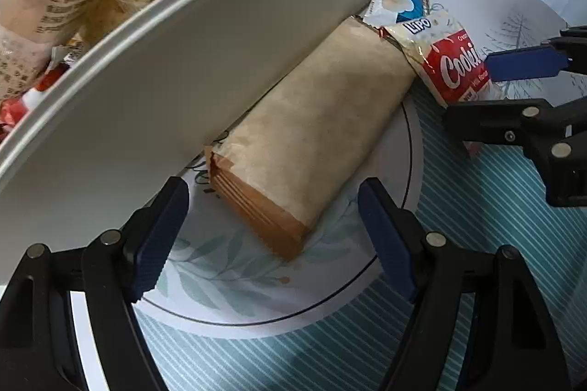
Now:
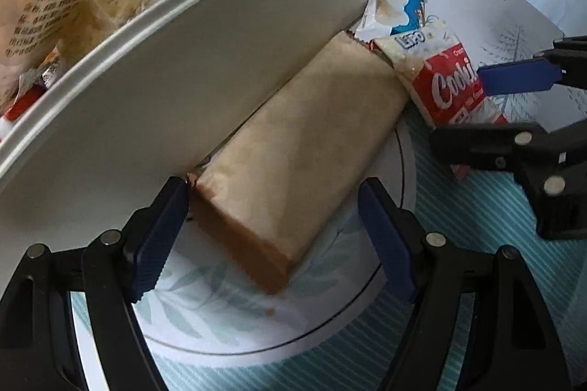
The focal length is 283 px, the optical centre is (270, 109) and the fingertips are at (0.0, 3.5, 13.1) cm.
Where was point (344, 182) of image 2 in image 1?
[355, 153]
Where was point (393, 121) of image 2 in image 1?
[400, 98]
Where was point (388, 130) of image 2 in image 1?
[395, 106]
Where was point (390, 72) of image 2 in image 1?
[398, 54]
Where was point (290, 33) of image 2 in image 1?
[302, 18]
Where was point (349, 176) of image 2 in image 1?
[359, 148]
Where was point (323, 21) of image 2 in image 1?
[333, 7]
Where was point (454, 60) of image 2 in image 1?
[459, 45]
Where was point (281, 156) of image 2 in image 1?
[296, 127]
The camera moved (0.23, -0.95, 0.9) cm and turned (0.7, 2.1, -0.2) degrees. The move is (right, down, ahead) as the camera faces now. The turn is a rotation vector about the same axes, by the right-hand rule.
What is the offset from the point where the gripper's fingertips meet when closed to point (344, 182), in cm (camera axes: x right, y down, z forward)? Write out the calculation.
Match in image 1: (355, 153)
Lens distortion: small
Corrected for the turn = (355, 153) rotated by (-0.7, -2.1, 0.2) degrees = (344, 156)
Parallax in y = 156 − 182 = -26 px
Pixels from centre = 156 − 109 = 47 px
Depth = (focal length × move down − pixels from centre × move ahead) ÷ parallax = (283 × (-0.95) − 47 × 0.9) ÷ (-26) = (-268.85 − 42.3) ÷ (-26) = -311.15 ÷ (-26) = 12.0 cm
Right of the camera ≈ 3.3 cm
Down from the camera ≈ 3.3 cm
Offset = (right, down, depth) − fingertips = (3.3, 3.3, 12.0) − (0.0, 3.5, 13.1) = (3.3, -0.2, -1.1) cm
Would the fingertips close on that exact spot? maybe
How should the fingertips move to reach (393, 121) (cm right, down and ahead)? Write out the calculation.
Match in image 1: (400, 98)
Lens distortion: too large to triangulate
Depth ≈ 12.7 cm
Right of the camera ≈ 5.9 cm
Down from the camera ≈ 0.6 cm
Offset = (right, down, depth) − fingertips = (5.9, 0.6, 12.7) − (0.0, 3.5, 13.1) = (5.9, -2.9, -0.4) cm
Would the fingertips close on that exact spot? no
